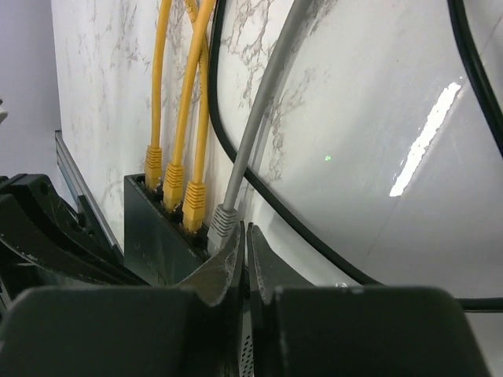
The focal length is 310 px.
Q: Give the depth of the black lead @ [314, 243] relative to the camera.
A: about 5.2 in
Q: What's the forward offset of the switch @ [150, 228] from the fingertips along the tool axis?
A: about 1.8 in
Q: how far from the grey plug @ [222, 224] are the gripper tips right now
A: about 0.9 in
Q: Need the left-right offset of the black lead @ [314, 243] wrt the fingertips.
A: 1.2 in to the right
